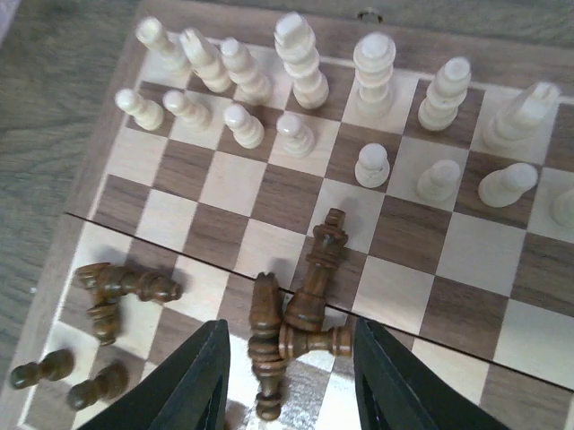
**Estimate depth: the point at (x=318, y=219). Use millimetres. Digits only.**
171

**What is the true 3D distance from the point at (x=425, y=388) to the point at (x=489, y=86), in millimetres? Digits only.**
155

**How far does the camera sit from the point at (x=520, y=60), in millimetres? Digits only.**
161

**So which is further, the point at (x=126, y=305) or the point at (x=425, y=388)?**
point at (x=126, y=305)

